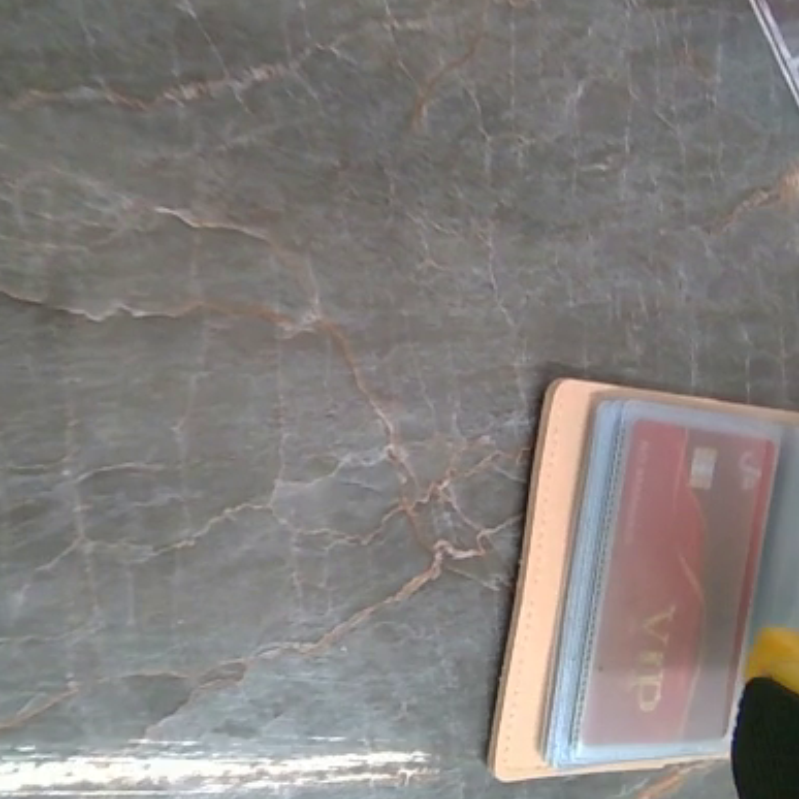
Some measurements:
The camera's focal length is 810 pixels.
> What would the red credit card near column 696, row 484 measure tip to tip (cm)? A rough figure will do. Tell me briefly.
It comes to about 9 cm.
